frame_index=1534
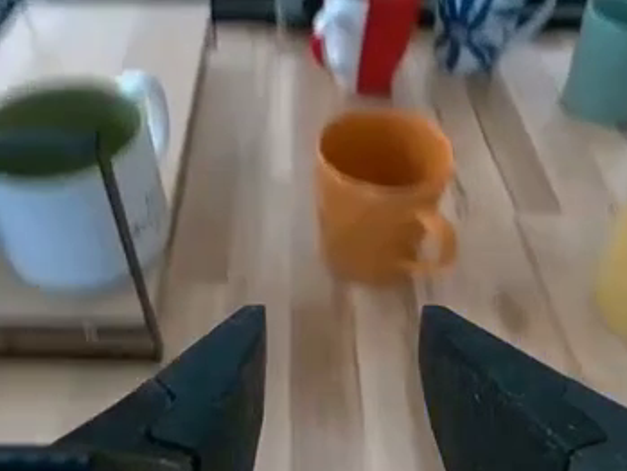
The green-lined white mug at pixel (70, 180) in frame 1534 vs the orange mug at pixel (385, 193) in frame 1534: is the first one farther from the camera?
no

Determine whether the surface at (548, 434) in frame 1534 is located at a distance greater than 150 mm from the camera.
no

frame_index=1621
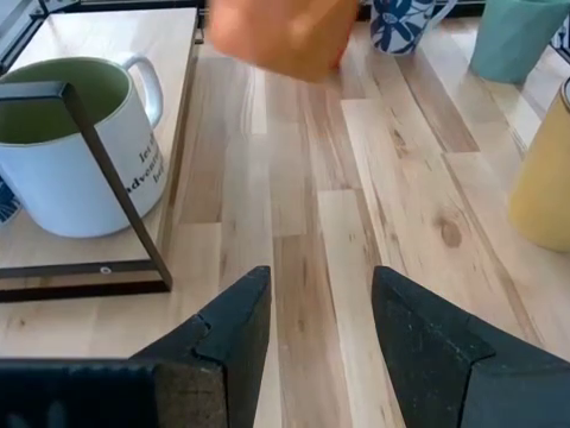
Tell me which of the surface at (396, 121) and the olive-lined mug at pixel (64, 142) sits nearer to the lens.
the olive-lined mug at pixel (64, 142)

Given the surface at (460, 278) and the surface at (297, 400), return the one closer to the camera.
the surface at (297, 400)

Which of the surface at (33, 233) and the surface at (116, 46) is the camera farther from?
the surface at (116, 46)

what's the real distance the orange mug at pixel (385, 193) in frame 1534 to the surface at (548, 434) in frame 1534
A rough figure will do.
about 278 mm

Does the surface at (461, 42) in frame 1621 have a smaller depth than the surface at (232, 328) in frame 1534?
no

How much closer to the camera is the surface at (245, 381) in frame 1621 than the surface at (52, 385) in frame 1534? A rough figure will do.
280 mm

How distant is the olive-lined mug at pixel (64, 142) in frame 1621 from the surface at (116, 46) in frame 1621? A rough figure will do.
about 308 mm

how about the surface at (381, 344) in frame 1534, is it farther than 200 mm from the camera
yes

